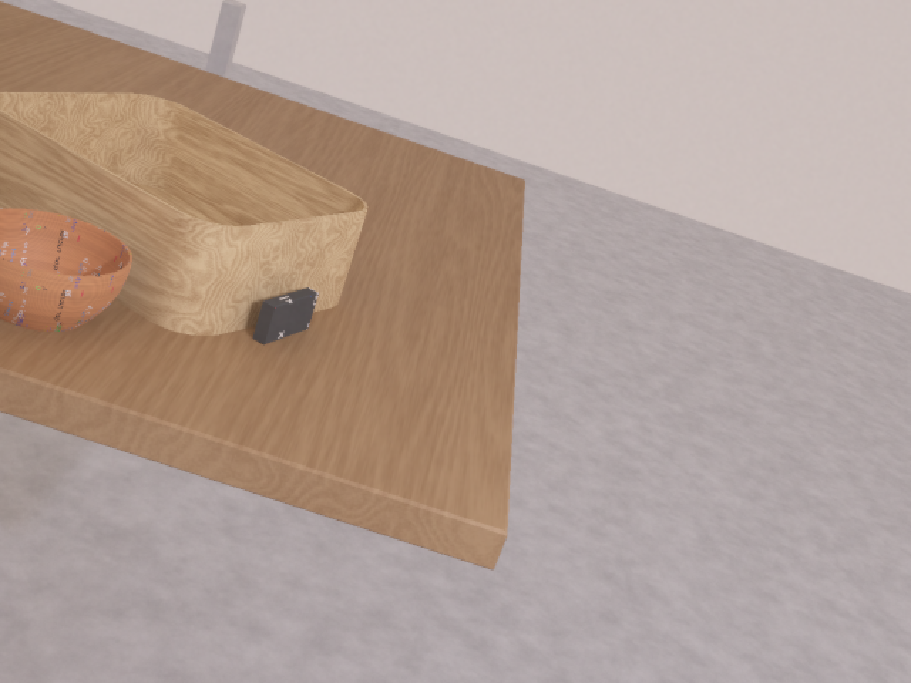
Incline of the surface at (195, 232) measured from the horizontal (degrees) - 90 deg
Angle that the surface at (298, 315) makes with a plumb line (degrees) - 0 deg
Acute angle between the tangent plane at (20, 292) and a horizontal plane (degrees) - 75 deg
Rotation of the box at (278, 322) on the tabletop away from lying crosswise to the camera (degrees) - 63 deg
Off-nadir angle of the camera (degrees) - 69 deg
